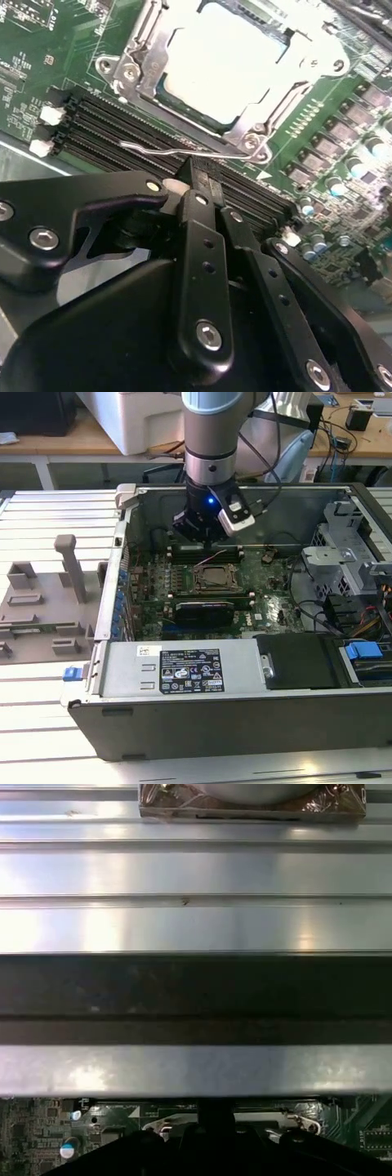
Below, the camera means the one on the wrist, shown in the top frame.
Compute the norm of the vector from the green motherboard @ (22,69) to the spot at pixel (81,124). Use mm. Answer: Around 39 mm.
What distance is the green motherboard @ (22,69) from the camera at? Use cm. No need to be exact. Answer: Around 16 cm.
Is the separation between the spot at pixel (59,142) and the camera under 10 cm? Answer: No.
